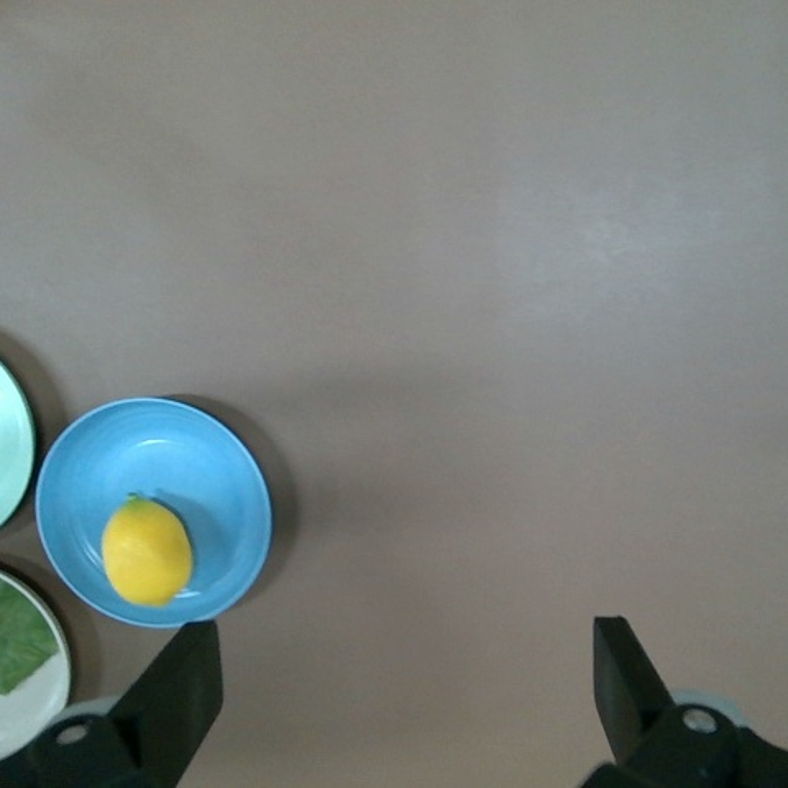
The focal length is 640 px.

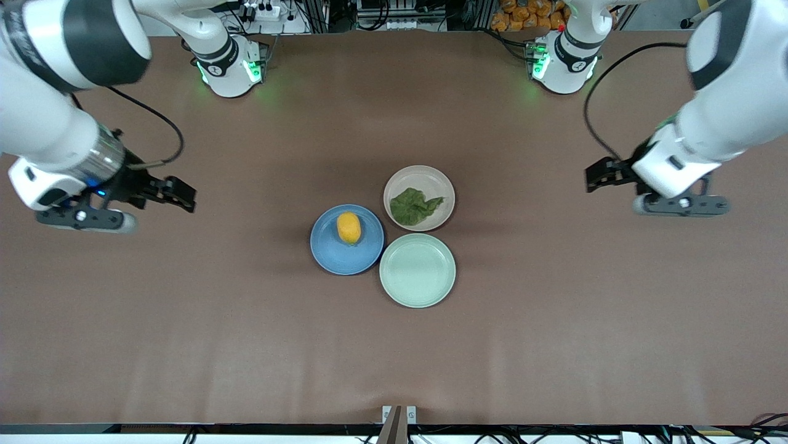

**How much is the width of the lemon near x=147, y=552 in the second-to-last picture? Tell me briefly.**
Looks like 8.1 centimeters.

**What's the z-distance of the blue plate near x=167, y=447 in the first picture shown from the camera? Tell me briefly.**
The depth is 53.6 centimeters.

